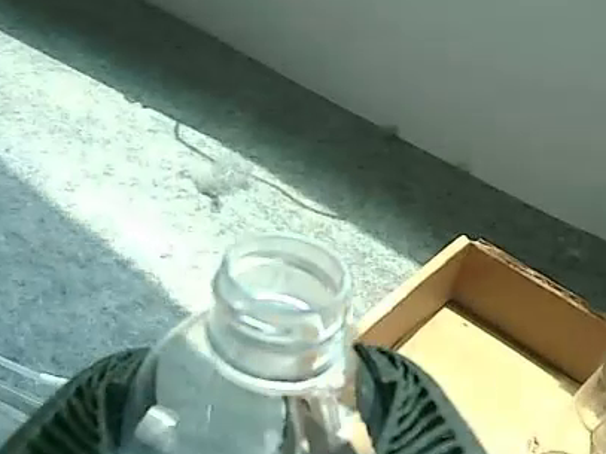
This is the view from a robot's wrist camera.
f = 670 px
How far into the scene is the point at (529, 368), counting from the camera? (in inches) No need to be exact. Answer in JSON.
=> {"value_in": 14}
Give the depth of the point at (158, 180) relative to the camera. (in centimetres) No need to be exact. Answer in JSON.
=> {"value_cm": 41}
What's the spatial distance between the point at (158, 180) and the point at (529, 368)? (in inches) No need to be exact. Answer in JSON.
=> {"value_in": 9}
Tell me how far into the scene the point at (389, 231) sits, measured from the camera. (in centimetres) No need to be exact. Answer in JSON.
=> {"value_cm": 42}
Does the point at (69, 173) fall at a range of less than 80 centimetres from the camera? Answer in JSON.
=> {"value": true}
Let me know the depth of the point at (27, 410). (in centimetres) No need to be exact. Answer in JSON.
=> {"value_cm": 26}
